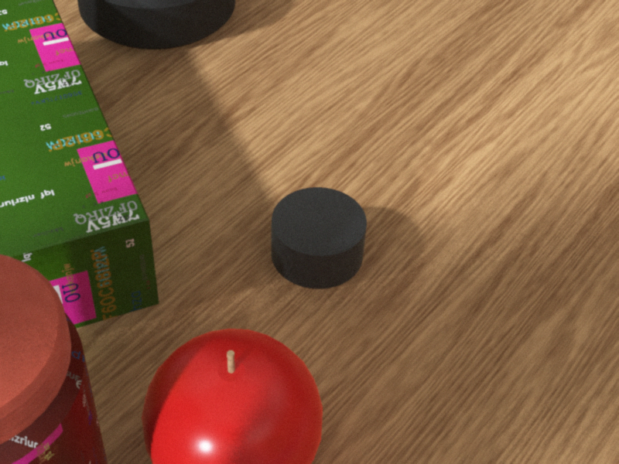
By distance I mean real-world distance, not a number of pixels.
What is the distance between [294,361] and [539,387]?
0.122 metres

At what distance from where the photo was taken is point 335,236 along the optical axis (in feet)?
1.505

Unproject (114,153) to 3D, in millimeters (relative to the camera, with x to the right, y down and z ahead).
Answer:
(-85, -34, 443)

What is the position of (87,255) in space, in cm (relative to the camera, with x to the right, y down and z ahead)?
(-9.2, 1.0, 41.7)

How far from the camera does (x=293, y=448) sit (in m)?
0.358

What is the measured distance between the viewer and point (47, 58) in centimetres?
48.7

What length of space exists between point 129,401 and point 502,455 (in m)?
0.155

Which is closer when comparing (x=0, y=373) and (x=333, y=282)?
(x=0, y=373)

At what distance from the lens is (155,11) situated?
56.4cm

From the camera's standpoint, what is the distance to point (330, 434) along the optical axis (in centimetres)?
41.5

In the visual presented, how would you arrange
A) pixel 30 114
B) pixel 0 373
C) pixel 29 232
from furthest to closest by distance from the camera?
pixel 30 114 → pixel 29 232 → pixel 0 373

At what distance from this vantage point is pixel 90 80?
566 mm

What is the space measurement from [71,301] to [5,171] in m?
0.062

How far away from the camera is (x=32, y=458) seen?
0.959 ft

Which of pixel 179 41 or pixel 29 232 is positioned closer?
pixel 29 232

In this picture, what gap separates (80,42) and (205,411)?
1.017 feet

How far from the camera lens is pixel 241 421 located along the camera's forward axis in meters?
0.350

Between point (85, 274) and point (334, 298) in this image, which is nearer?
point (85, 274)

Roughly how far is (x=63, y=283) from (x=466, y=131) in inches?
9.38

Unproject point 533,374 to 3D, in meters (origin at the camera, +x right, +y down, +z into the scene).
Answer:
(0.097, 0.062, 0.439)

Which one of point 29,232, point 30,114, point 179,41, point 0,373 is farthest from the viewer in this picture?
point 179,41

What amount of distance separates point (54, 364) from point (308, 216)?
7.78 inches

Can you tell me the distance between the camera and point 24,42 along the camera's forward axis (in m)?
0.495
